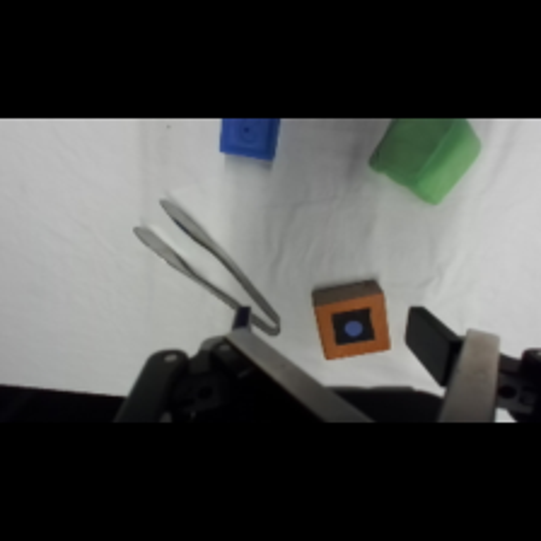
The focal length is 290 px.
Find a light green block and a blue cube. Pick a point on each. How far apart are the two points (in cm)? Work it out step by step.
Light green block: pixel (426, 155), depth ~ 30.2 cm
Blue cube: pixel (249, 136), depth ~ 29.2 cm
Offset in the image plane ~ 18.2 cm
Depth offset = 30.2 - 29.2 = 1.0 cm
Distance = sqrt(offset in the image plane**2 + depth offset**2) = sqrt(18.2**2 + 1.0**2) = 18.2 cm
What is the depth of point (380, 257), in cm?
38.3
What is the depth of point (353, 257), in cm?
38.4
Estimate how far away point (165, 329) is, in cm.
43.4
